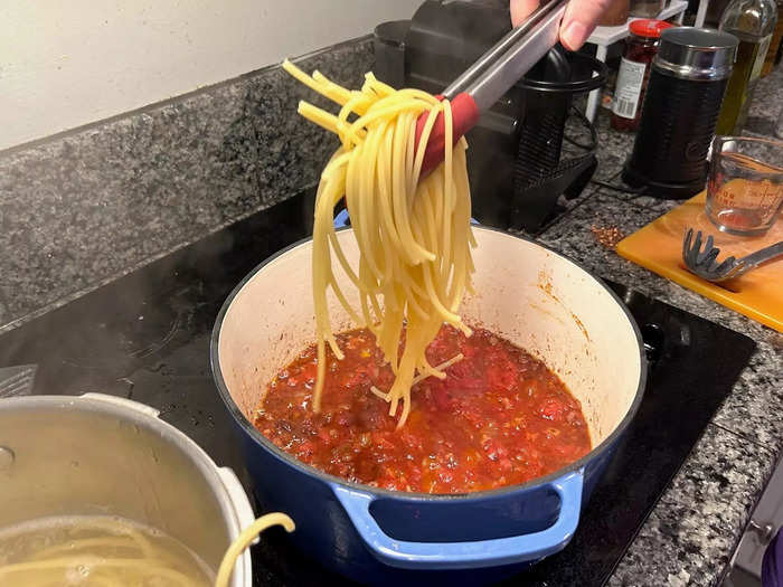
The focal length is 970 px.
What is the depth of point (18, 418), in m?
0.663
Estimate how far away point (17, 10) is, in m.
0.806
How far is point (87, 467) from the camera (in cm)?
69.0
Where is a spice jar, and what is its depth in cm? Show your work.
Location: (635, 72)
Endpoints: (620, 130), (649, 19)
Size in pixels = √((649 − 620)² + (130 − 19)²) = 115 px
Physical size ≈ 14.0 cm
Depth = focal length × physical size / size in pixels = 970 × 14.0 / 115 = 118.1 cm
